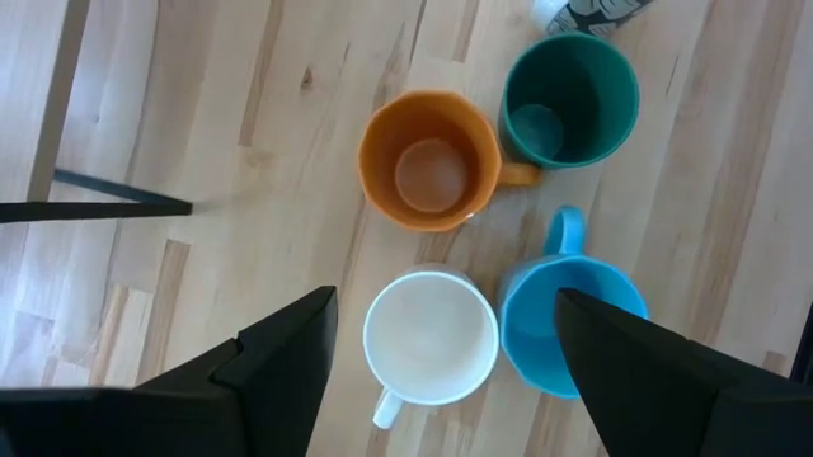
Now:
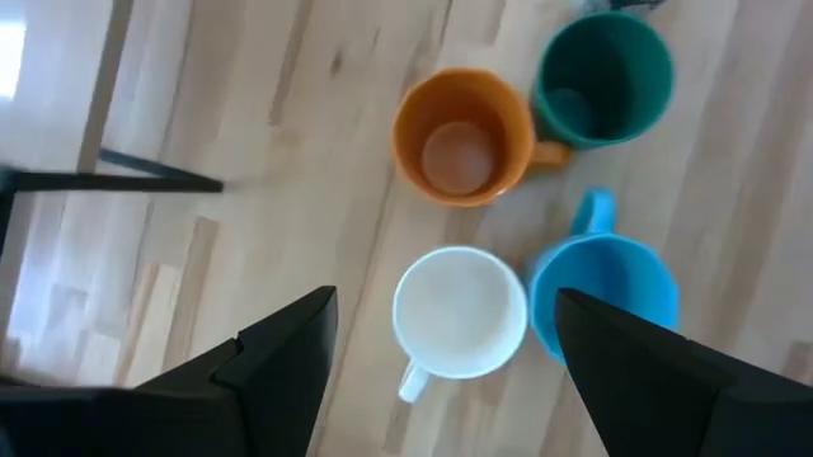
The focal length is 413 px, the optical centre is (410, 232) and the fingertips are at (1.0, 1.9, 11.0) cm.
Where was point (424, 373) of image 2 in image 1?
[397, 400]
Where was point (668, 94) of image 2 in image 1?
[632, 116]
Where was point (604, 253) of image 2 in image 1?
[575, 274]
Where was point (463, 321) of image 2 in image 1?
[436, 346]
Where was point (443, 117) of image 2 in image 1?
[414, 136]
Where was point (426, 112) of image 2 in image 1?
[392, 135]
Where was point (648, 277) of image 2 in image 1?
[620, 299]
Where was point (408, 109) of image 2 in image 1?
[374, 132]
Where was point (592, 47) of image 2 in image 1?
[561, 66]
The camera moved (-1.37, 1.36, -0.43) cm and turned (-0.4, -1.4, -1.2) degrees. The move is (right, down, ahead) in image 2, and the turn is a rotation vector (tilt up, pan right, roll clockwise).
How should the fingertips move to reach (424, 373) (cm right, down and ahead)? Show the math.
Same point in image 1: (397, 400)
Lens distortion: small
With the camera's turn undone = (397, 400) rotated by (0.4, 1.4, 1.2) degrees = (404, 396)
Parallax in y = 396 - 373 = 23 px
Pixels from centre = 396 - 232 = 164 px
Depth = (focal length * move down - pixels from centre * move ahead) / parallax = (413 * 1.36 - 164 * (-0.43)) / 23 = (561.68 - (-70.52)) / 23 = 632.2 / 23 = 27.5 cm
Right of the camera = (x - centre x) * depth / focal length = (424 - 410) * 27.5 / 413 = 0.9 cm
Down from the camera = (y - centre y) * depth / focal length = (373 - 232) * 27.5 / 413 = 9.4 cm
From the fingertips = (right, down, depth) - fingertips = (0.9, 9.4, 27.5) - (1.0, 1.9, 11.0) = (-0.1, 7.5, 16.5) cm
Between the fingers? no
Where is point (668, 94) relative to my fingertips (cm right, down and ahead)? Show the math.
Same point in image 1: (632, 116)
Lens distortion: small
With the camera's turn undone = (632, 116) rotated by (0.4, 1.4, 1.2) degrees = (648, 116)
Parallax in y = 116 - 94 = 22 px
Pixels from centre = 116 - 232 = -116 px
Depth = (focal length * move down - pixels from centre * move ahead) / parallax = (413 * 1.36 - (-116) * (-0.43)) / 22 = (561.68 - 49.88) / 22 = 511.8 / 22 = 23.3 cm
Right of the camera ≈ 14.8 cm
Down from the camera ≈ -7.9 cm
From the fingertips = (right, down, depth) - fingertips = (14.8, -7.9, 23.3) - (1.0, 1.9, 11.0) = (13.8, -9.8, 12.3) cm
Between the fingers? no
